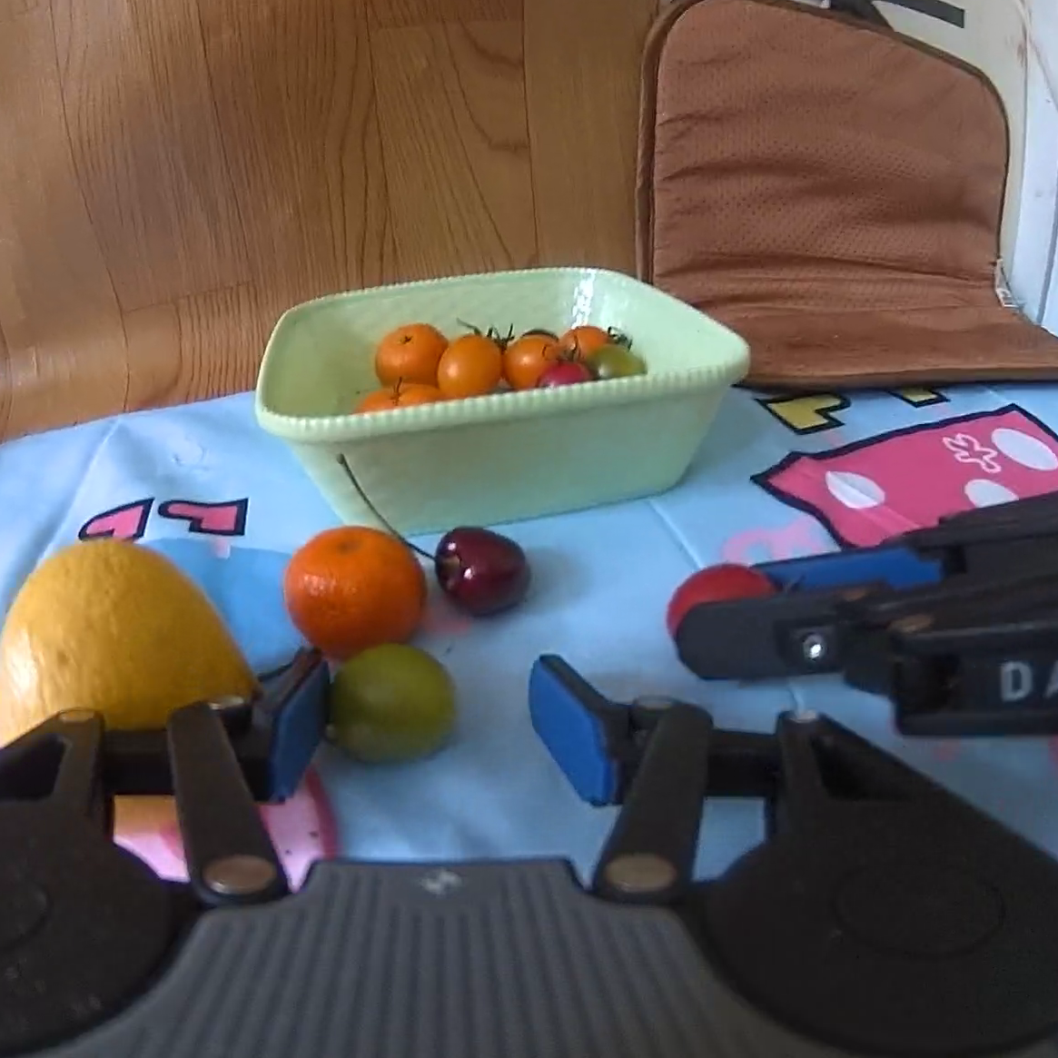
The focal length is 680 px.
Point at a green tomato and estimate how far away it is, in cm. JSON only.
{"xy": [395, 712], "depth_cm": 14.4}
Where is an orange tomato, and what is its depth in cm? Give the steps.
Position in the image: (470, 367)
Edges: (438, 365), (502, 365)
Size in pixels = 502 - 438 = 64 px
Real size ≈ 2.9 cm
Depth = focal length × real size / size in pixels = 680 × 2.9 / 64 = 30.8 cm
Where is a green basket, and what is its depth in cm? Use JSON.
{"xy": [521, 453], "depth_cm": 20.9}
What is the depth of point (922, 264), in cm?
41.4
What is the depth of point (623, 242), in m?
0.407
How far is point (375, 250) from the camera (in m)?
0.390
